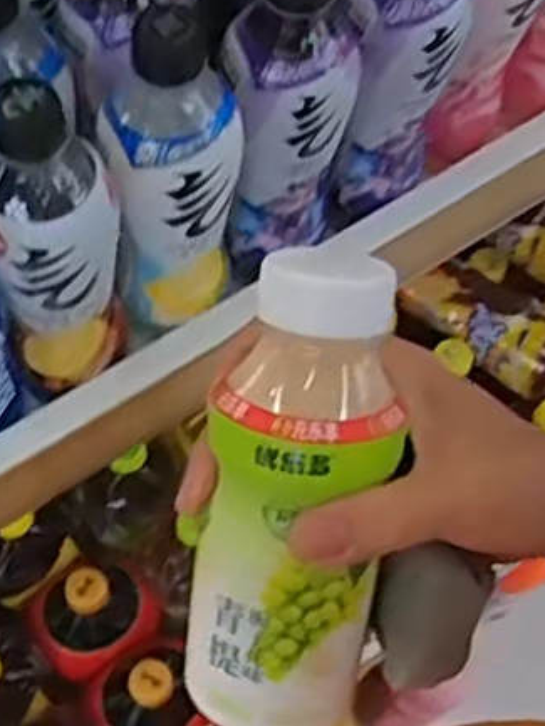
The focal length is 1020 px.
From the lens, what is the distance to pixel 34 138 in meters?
0.41

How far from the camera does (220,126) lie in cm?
46.1

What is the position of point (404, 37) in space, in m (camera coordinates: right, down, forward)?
(0.059, -0.146, 0.497)

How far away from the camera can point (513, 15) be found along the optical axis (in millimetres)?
552

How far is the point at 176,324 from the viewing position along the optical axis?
0.56m

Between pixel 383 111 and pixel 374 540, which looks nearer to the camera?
pixel 374 540

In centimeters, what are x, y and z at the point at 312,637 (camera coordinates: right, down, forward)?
(1.3, 8.8, 31.9)

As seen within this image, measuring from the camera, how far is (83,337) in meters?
0.52

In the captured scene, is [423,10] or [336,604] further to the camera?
[423,10]

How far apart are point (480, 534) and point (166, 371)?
0.26 meters

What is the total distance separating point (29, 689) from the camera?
742 mm

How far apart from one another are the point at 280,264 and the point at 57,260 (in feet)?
0.56

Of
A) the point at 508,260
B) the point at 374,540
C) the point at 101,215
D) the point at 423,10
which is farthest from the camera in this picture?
the point at 508,260

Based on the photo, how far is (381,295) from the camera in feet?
0.98

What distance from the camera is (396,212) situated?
64.3 centimetres

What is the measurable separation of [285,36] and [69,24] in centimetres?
10.1

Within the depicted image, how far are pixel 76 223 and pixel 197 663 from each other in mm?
199

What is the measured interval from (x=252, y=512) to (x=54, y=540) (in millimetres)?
504

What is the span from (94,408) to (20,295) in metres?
0.09

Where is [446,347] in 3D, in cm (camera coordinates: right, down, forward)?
(13.3, -0.9, 81.3)

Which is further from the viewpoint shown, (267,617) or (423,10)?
(423,10)

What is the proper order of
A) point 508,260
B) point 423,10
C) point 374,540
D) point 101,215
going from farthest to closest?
1. point 508,260
2. point 423,10
3. point 101,215
4. point 374,540

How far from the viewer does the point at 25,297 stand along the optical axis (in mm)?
458
